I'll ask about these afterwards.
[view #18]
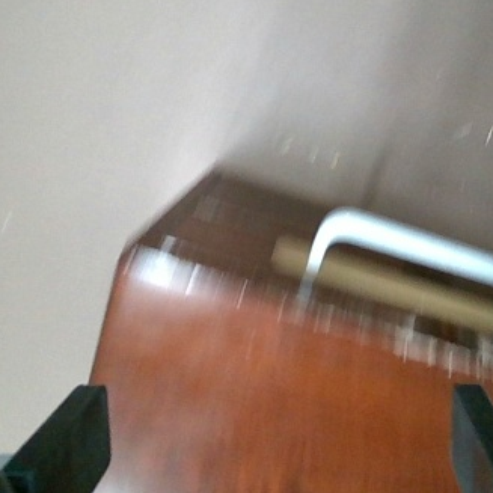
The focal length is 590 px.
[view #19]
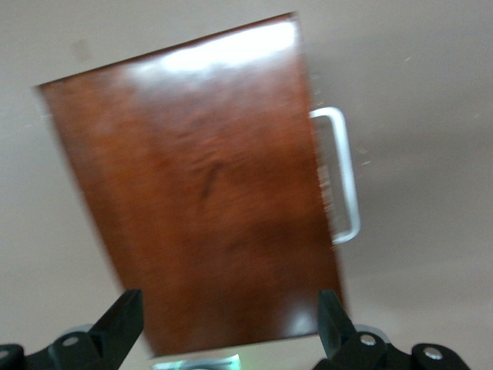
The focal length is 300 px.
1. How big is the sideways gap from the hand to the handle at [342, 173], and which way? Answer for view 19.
Right by 168 millimeters.
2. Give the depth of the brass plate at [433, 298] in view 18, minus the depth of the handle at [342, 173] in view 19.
-169 millimeters.
